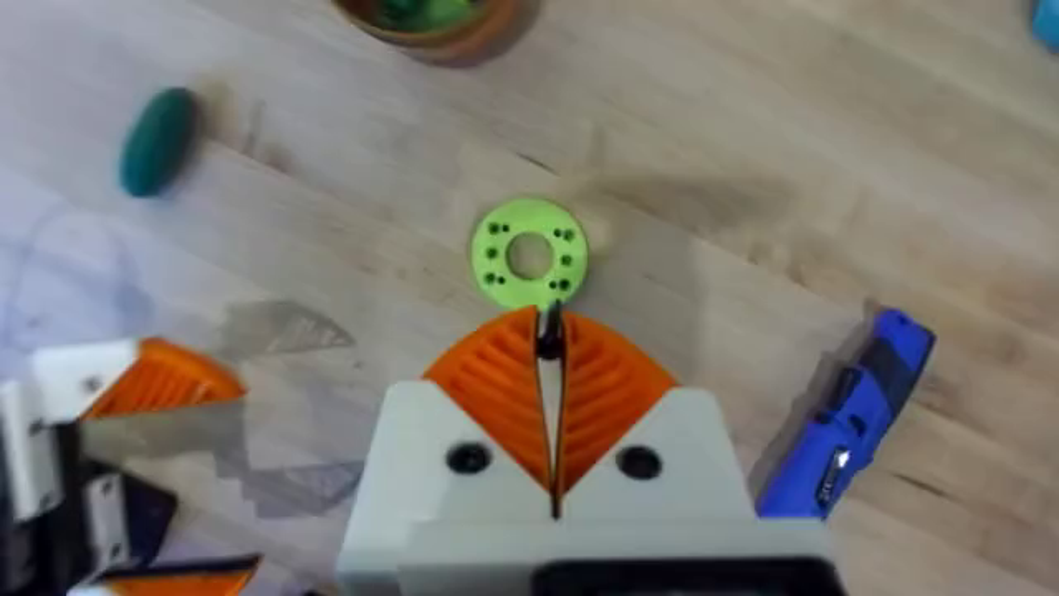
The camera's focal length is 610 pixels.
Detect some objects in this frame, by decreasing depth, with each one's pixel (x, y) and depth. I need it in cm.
- green object: [492, 237], 46.3 cm
- blue plastic object: [844, 436], 46.1 cm
- green object: [158, 146], 44.5 cm
- brown wooden bowl: [493, 22], 39.9 cm

